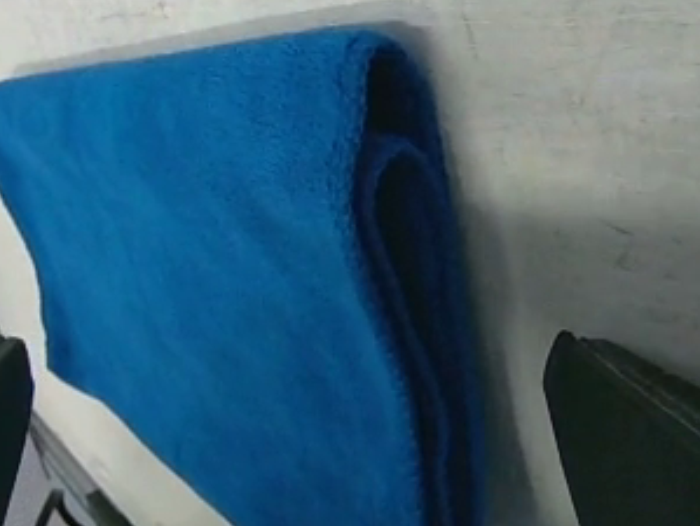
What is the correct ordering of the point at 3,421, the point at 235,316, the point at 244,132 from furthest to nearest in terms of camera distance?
1. the point at 235,316
2. the point at 244,132
3. the point at 3,421

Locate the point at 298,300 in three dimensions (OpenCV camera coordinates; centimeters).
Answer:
(-1.2, 0.8, 21.3)

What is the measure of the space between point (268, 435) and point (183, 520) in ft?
0.731

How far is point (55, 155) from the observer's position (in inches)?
12.47

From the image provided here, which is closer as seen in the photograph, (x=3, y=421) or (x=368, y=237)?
(x=3, y=421)

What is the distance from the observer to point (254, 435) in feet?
0.876

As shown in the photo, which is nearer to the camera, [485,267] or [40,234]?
[485,267]

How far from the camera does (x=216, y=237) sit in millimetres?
235

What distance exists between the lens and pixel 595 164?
134 millimetres

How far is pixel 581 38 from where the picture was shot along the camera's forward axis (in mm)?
127

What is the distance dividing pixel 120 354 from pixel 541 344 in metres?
0.218

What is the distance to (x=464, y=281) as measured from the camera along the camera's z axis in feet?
0.567

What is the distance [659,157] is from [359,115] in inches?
2.13

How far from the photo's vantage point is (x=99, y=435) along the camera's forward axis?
21.98 inches

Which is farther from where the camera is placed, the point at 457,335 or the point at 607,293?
the point at 457,335

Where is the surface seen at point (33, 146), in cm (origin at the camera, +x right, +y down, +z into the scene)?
(-11.6, -4.3, 33.1)

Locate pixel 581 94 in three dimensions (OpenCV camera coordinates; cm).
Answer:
(3.2, -2.4, 13.1)

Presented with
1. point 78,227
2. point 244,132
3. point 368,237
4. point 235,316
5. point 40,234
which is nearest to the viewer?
point 368,237

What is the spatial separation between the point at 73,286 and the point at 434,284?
225mm

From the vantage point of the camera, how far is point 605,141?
0.429ft

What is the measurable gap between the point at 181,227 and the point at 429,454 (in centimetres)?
10.5

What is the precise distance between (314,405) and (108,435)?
341mm

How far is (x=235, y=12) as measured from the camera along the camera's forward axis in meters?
0.205
